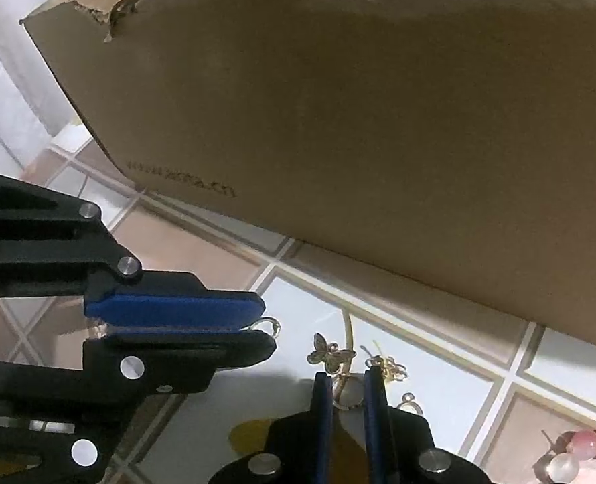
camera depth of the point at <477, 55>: 63mm
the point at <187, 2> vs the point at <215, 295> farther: the point at <215, 295>
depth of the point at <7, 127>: 933mm
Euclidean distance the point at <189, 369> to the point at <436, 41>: 104mm
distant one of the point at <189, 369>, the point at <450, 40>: the point at <189, 369>
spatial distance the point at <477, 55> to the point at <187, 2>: 68mm
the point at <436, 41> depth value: 65mm
